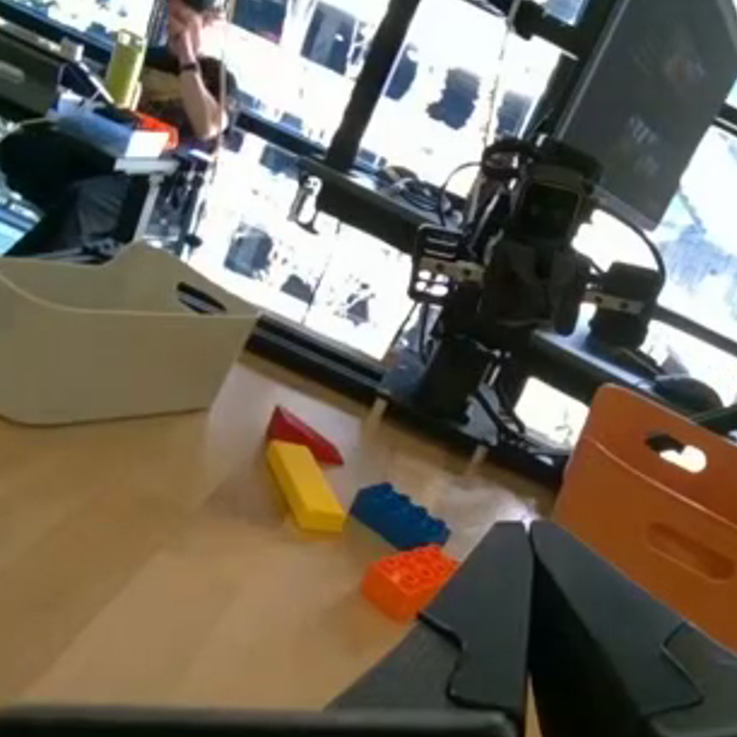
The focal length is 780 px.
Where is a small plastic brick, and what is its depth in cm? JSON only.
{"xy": [398, 521], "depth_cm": 54.5}
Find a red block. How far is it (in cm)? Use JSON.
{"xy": [285, 429], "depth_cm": 60.2}
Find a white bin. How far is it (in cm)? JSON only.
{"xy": [71, 343], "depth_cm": 46.6}
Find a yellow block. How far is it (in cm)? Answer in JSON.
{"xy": [319, 511], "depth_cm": 51.2}
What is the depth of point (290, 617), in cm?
43.0
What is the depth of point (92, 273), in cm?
59.6
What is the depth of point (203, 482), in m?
0.517
